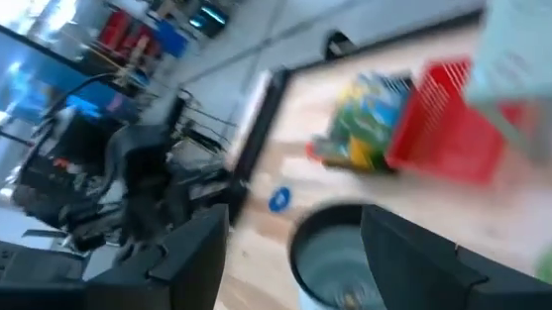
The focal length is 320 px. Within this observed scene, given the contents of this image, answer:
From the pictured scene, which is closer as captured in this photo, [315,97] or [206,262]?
[206,262]

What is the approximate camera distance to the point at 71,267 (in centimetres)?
293.7

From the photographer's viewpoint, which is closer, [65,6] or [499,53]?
[499,53]

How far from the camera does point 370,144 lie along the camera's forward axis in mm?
456

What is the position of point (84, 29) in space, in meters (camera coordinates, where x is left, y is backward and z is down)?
(2.734, -4.504, -1.798)

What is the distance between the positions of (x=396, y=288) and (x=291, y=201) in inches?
21.48

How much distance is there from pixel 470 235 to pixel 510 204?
5.2 centimetres

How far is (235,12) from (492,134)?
506.8cm

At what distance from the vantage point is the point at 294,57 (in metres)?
2.784

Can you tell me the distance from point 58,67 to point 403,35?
2.764ft

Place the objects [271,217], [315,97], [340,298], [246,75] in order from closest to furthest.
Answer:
[340,298] → [271,217] → [315,97] → [246,75]

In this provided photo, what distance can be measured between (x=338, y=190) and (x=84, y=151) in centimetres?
37.9

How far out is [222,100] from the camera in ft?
11.874

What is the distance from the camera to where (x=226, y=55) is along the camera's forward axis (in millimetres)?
4297

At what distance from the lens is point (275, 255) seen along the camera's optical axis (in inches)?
23.32

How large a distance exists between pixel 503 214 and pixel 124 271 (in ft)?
1.309

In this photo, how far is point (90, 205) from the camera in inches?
13.59

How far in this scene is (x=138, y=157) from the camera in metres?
0.350

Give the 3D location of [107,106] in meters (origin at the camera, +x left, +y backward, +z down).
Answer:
(0.519, -0.971, -0.149)

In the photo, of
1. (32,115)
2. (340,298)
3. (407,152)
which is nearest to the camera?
(340,298)

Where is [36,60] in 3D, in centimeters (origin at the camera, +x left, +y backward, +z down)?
(62.9, -81.9, -24.7)

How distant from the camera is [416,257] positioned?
7.4cm

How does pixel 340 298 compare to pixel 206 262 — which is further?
pixel 340 298
